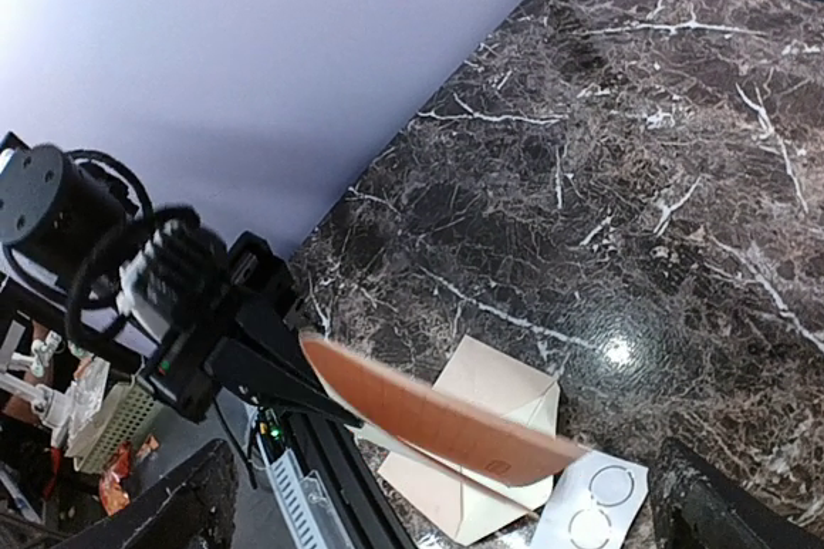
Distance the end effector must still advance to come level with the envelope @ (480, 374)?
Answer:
about 26.3 centimeters
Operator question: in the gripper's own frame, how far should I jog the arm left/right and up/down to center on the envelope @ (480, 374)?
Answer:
right: 3.4 centimeters; down: 21.6 centimeters
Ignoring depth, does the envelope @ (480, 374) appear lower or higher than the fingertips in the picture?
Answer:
higher
